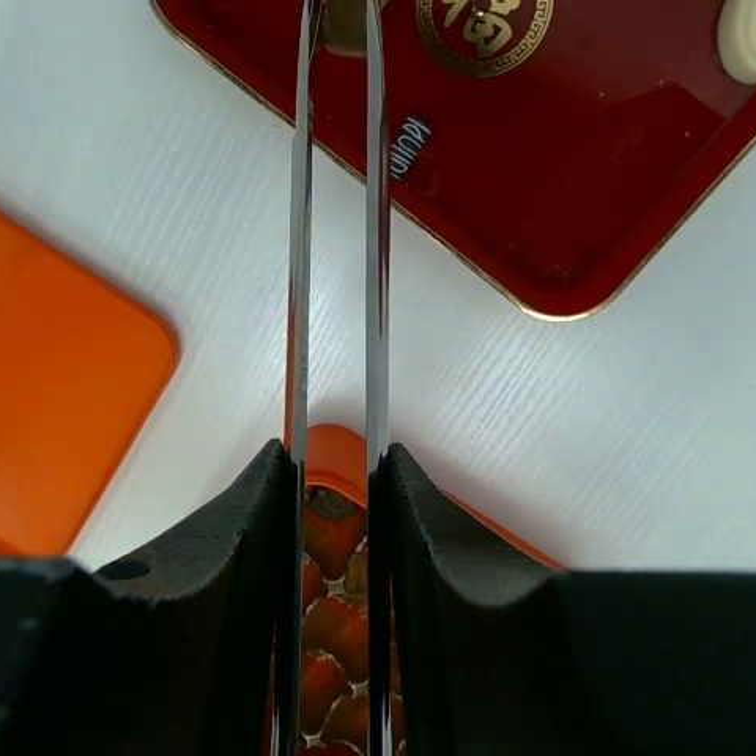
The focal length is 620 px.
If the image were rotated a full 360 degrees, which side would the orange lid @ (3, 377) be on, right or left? left
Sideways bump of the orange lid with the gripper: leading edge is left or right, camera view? left
